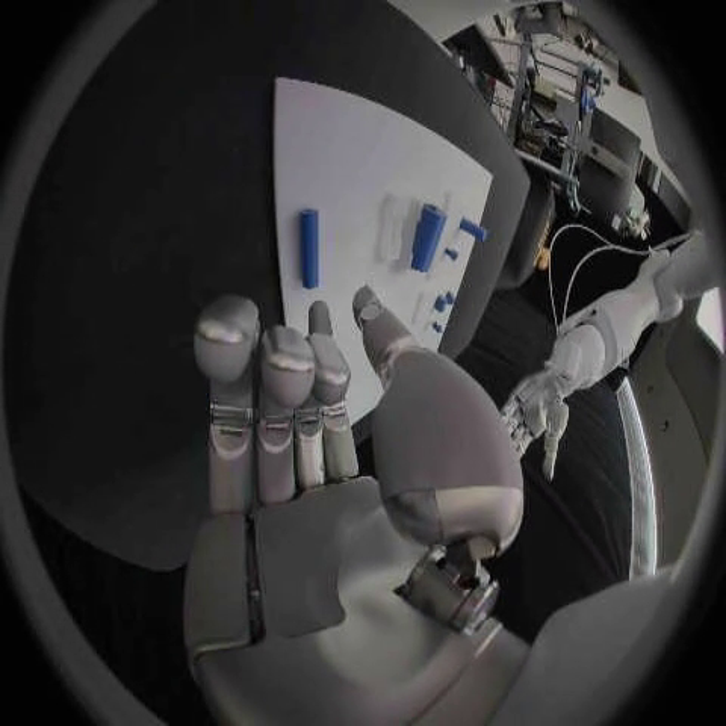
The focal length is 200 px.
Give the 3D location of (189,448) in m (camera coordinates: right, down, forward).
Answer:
(-0.186, 0.077, 0.173)

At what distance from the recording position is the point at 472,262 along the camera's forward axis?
39.8 centimetres

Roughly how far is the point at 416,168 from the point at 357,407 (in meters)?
0.309

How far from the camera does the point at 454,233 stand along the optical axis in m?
0.275

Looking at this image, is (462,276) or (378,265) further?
(462,276)

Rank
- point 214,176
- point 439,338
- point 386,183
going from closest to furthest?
point 214,176 → point 386,183 → point 439,338

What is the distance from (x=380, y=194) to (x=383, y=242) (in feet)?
0.143

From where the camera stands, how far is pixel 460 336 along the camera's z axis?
2.113 feet

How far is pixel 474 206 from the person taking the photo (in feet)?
0.908

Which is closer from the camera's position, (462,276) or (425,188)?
(425,188)

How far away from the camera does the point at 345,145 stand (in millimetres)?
126

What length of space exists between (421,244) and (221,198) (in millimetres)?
194

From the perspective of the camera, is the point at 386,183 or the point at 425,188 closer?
the point at 386,183

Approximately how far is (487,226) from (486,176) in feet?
0.402

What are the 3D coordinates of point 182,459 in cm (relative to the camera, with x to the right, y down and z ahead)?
(-20.1, 8.9, 17.1)

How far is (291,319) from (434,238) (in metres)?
0.167

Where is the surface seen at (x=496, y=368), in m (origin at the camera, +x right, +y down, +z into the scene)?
(1.003, 0.035, 1.253)

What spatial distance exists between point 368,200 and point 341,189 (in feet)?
0.105

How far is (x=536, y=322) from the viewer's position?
1818mm

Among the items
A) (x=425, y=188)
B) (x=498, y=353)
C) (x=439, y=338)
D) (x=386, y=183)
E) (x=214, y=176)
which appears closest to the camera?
(x=214, y=176)

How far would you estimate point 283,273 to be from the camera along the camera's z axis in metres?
0.156

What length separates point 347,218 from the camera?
16.5 centimetres

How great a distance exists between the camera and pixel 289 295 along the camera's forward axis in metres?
0.170
